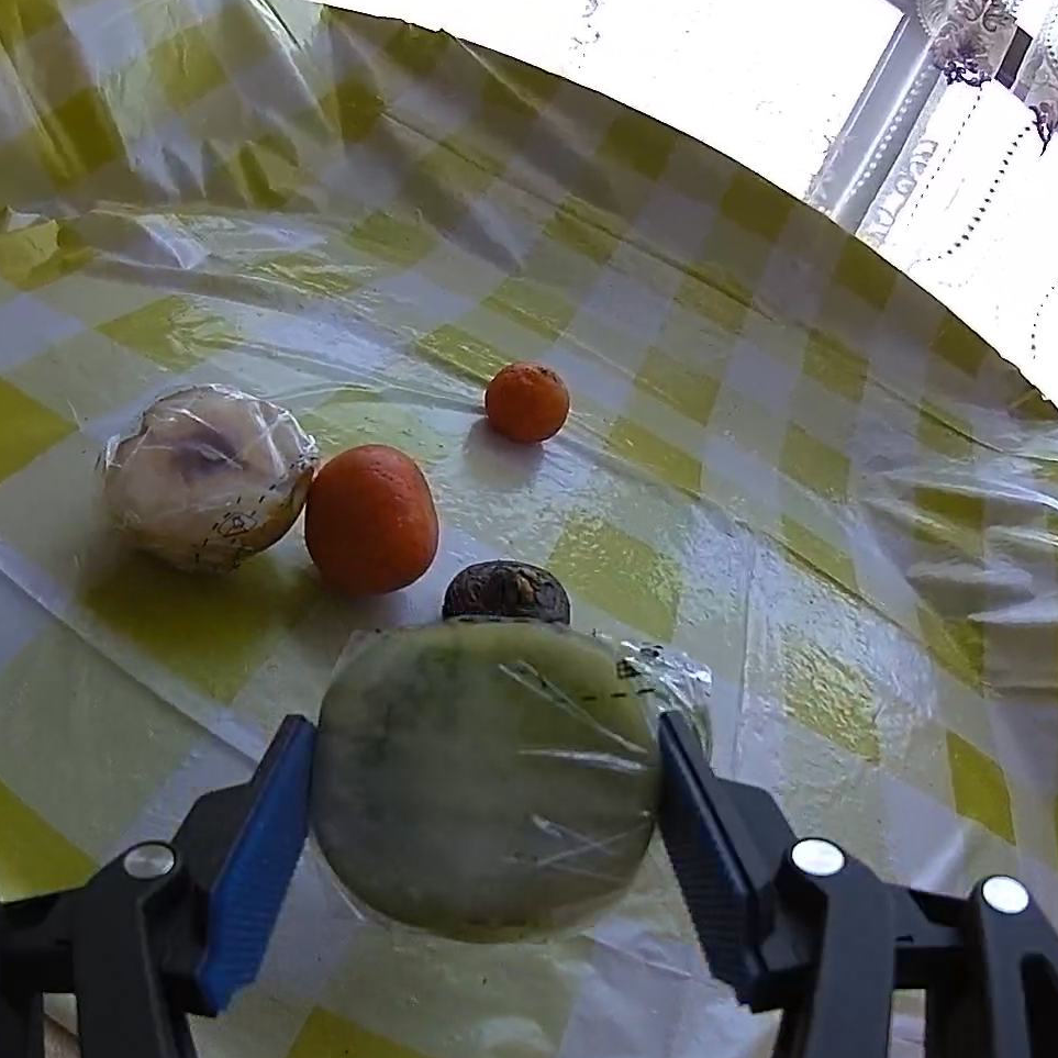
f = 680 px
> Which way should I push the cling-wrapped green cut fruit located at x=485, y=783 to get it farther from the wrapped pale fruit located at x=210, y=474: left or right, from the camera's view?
right
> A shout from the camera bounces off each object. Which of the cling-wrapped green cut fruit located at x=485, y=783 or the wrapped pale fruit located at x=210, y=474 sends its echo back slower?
the wrapped pale fruit
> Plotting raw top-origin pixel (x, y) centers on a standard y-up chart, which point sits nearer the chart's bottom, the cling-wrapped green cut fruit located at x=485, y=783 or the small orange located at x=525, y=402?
the small orange
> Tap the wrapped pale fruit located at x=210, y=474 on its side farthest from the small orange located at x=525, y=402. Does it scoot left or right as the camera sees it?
right
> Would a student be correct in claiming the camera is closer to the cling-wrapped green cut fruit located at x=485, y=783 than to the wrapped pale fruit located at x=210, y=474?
yes
